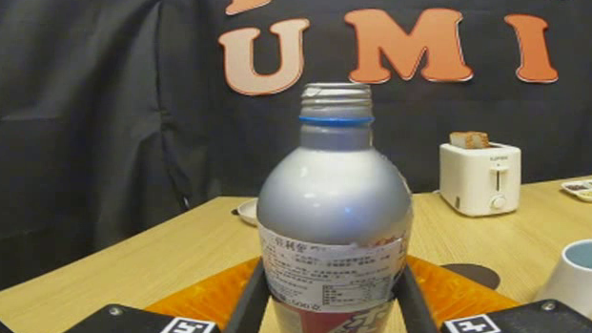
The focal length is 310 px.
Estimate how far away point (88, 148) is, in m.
0.796
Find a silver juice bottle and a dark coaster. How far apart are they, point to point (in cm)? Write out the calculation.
Silver juice bottle: pixel (334, 213), depth ≈ 10.1 cm
Dark coaster: pixel (478, 273), depth ≈ 33.7 cm
Difference across the image ≈ 25.0 cm
Depth difference = 33.7 − 10.1 = 23.6 cm
Total distance = √(difference across the image² + depth difference²) = √(25.0² + 23.6²) = 34.4 cm
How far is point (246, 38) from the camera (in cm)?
97.5
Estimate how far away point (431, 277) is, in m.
0.115
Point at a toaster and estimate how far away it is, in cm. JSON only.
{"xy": [481, 170], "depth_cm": 53.6}
